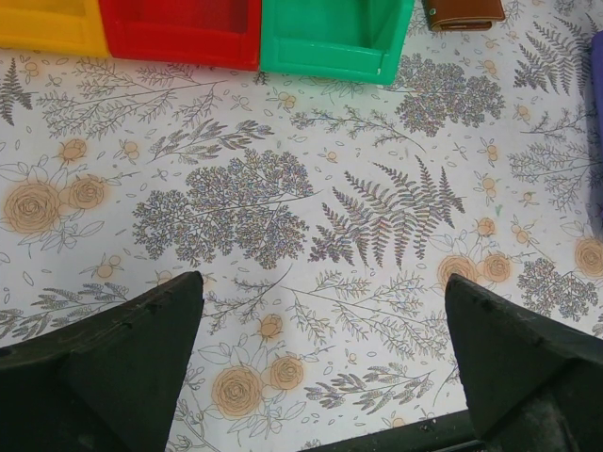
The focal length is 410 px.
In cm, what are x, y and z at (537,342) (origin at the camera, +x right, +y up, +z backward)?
(4.9, -2.4, -8.1)

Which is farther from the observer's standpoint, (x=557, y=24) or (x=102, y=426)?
(x=557, y=24)

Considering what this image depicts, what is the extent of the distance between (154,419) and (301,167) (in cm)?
27.9

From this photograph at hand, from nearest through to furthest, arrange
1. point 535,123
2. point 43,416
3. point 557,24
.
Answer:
1. point 43,416
2. point 535,123
3. point 557,24

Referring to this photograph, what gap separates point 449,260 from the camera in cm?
36.4

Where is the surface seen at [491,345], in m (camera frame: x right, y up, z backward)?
(0.050, -0.031, -0.102)

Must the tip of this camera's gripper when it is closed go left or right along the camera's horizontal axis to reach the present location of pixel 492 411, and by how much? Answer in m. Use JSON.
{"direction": "right", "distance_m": 0.042}

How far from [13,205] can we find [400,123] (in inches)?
13.36

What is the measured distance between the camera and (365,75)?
1.171 ft

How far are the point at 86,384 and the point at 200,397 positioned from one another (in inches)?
10.34

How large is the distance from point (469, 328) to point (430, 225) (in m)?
0.26

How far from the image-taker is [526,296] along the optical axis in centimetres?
36.5

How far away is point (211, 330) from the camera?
0.33 meters

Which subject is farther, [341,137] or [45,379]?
[341,137]

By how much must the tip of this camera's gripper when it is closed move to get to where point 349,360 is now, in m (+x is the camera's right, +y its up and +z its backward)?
(0.033, -0.092, -0.187)

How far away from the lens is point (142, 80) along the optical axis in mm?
368

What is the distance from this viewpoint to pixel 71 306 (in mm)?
323

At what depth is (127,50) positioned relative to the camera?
1.105 ft

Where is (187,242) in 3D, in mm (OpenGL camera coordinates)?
(-93, -14, -342)

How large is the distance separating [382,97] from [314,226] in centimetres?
14.7

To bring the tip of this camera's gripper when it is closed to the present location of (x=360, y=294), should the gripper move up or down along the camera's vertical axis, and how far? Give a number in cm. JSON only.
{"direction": "down", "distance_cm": 3.9}

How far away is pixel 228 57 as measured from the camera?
34.4 centimetres

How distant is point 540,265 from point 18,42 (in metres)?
0.49

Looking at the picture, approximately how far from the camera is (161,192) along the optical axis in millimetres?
349

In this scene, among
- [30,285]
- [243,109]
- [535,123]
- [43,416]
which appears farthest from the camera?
[535,123]

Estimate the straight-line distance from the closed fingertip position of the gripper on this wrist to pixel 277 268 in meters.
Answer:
0.20

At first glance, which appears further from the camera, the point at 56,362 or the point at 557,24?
the point at 557,24
